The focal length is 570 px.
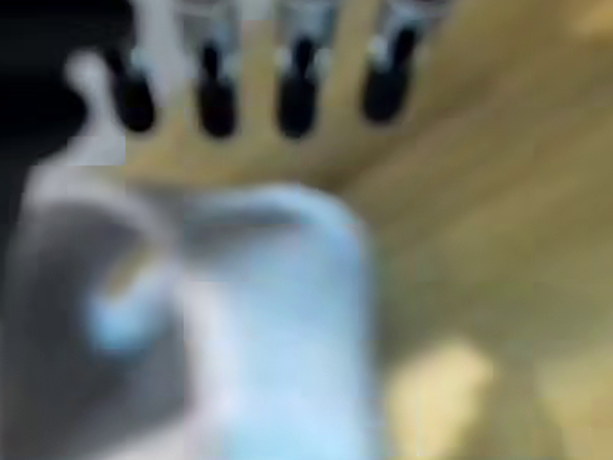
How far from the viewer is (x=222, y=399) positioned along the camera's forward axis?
14.9cm

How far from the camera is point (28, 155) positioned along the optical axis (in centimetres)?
6.6

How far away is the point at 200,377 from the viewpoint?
155 mm

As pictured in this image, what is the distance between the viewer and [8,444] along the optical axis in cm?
15.9

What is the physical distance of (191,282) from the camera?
165mm

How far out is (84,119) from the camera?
0.229ft
